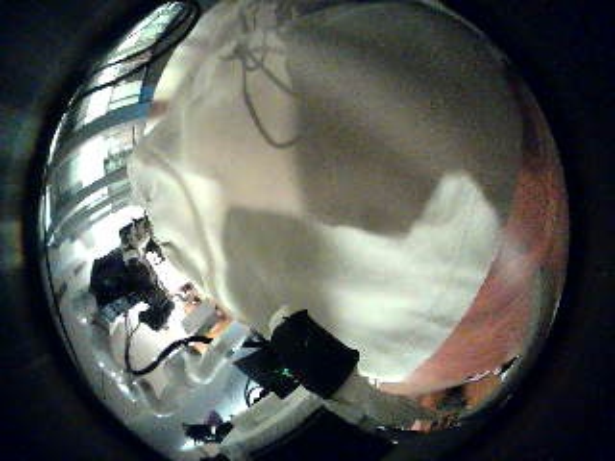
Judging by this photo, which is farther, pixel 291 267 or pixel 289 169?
pixel 291 267

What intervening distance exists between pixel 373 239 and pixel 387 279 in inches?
1.13

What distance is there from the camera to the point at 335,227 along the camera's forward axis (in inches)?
3.16

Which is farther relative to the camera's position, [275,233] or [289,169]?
[275,233]

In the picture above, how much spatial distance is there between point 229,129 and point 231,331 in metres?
0.641

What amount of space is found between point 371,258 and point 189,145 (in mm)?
200

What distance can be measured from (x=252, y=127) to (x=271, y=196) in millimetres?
47

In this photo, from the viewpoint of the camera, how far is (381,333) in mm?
97

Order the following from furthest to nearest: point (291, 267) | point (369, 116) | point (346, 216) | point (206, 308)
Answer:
point (206, 308) → point (291, 267) → point (346, 216) → point (369, 116)

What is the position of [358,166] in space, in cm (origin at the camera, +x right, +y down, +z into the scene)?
(2.6, -2.8, 6.1)

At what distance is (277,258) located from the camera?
118 millimetres

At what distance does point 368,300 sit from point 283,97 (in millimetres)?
137

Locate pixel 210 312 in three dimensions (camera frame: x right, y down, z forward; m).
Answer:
(-2.763, 2.575, 3.500)

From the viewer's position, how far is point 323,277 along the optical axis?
10.1cm

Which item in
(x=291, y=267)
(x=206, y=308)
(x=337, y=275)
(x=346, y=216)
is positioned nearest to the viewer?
(x=346, y=216)

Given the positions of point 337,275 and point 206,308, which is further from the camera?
point 206,308

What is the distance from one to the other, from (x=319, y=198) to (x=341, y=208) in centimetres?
1.3

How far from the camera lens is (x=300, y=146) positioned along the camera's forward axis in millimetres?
70

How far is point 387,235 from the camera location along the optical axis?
6.7cm

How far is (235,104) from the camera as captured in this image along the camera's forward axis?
75mm

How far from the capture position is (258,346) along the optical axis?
50.1 cm

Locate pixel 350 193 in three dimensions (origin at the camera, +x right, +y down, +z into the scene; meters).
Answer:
(0.024, -0.016, 0.068)

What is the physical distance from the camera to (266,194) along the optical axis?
0.095 m
